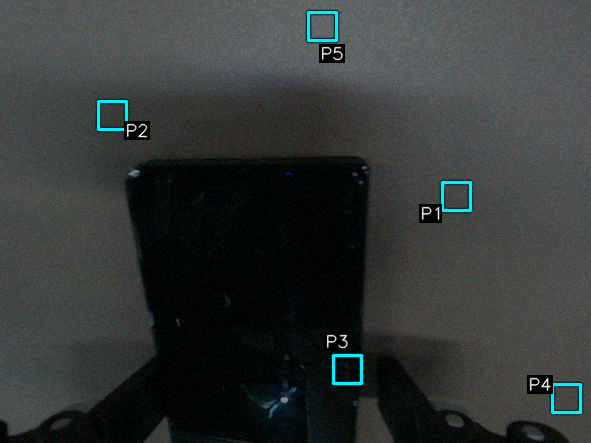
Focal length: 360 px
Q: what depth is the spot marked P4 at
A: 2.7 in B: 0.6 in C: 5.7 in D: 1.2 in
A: C
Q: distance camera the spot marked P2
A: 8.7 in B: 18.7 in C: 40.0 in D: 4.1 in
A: D
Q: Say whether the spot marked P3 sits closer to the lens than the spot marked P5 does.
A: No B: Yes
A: A
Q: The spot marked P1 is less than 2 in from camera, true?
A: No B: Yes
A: A
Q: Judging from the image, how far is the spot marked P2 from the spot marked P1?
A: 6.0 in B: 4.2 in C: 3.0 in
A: B
